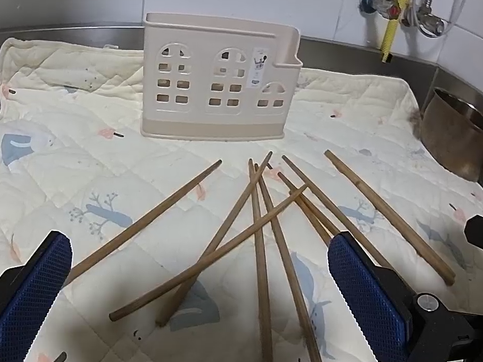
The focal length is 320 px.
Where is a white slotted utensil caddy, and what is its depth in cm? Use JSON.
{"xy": [218, 77], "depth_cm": 35.6}
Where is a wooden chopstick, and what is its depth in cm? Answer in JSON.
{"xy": [112, 245], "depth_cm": 24.7}
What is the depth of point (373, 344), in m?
0.065
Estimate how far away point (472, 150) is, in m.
0.361
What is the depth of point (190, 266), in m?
0.243
